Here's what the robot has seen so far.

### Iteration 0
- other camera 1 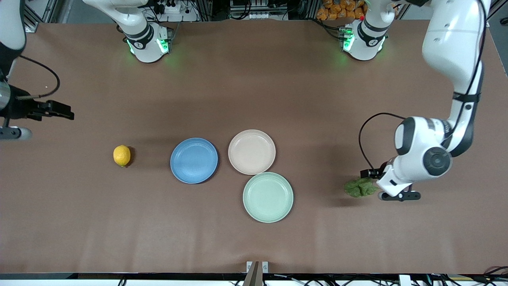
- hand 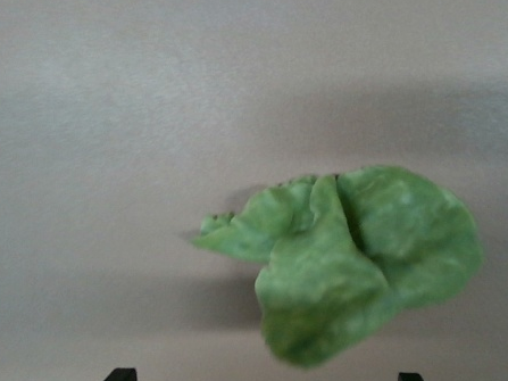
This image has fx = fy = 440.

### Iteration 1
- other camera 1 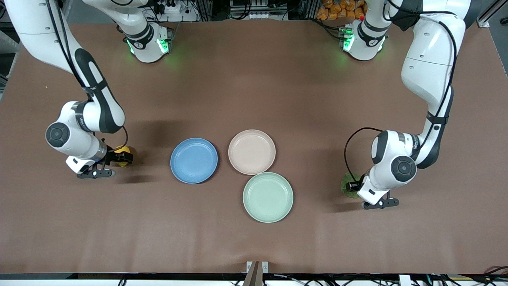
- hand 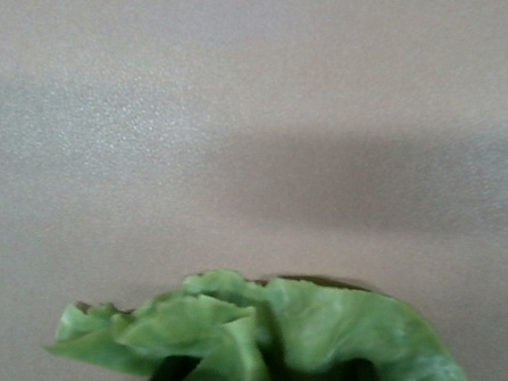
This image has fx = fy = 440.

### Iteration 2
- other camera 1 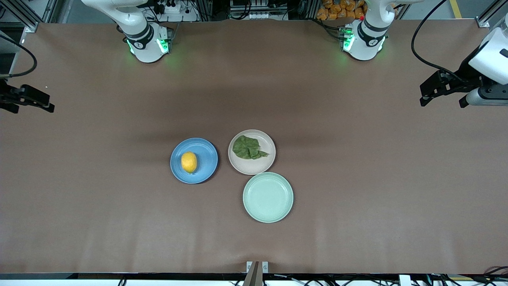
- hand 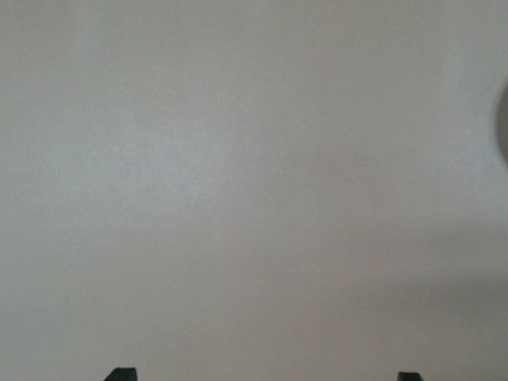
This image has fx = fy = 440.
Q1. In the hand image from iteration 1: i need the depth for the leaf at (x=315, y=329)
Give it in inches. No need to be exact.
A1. About 5 in

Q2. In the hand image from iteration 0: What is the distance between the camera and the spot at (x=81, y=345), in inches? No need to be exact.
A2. About 10 in

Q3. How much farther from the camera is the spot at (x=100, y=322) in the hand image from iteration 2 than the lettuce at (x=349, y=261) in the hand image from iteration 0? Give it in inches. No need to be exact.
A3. 19 in

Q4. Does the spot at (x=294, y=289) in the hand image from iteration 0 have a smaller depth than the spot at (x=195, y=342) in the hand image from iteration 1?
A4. No

